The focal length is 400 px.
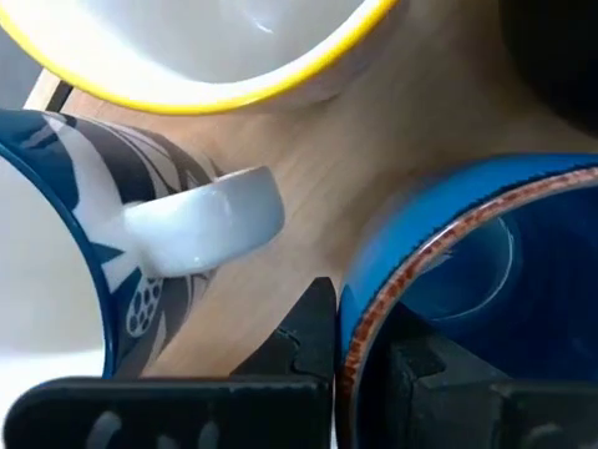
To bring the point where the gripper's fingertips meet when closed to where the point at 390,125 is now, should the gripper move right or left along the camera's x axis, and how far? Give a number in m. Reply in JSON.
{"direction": "right", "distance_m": 0.022}

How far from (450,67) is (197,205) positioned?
0.380 feet

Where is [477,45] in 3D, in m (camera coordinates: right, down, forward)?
(0.065, -0.065, 0.144)

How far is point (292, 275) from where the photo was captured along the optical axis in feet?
0.586

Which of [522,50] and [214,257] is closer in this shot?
[214,257]

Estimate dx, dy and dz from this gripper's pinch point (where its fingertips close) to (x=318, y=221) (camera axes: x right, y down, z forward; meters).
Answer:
(-0.005, -0.021, 0.062)

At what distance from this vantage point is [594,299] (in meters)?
0.117

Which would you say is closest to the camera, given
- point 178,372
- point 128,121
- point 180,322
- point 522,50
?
point 180,322

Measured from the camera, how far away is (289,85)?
6.6 cm

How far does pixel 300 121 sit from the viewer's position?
0.162 meters

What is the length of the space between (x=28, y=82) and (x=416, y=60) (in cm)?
20.1

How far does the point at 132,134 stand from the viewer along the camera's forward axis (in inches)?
4.67

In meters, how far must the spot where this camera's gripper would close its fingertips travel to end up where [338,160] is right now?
0.071

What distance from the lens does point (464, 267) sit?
0.491 feet

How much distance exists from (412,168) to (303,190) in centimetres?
4.5

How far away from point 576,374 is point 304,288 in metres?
0.103

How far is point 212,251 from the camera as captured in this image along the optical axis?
0.081 meters

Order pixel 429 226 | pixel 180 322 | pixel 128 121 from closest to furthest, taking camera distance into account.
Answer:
pixel 429 226 → pixel 180 322 → pixel 128 121

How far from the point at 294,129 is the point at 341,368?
0.369 feet

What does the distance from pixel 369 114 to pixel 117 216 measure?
0.107m

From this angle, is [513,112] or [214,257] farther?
[513,112]

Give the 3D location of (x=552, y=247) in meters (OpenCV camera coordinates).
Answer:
(0.084, 0.008, 0.131)

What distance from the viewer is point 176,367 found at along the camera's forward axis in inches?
7.91

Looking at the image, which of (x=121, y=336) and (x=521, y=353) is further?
(x=521, y=353)

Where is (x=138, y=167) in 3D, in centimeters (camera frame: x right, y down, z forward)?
(-3.9, -1.4, 10.0)

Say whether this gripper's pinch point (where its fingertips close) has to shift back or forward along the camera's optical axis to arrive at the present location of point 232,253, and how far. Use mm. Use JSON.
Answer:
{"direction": "back", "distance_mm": 26}

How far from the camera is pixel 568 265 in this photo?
0.412ft
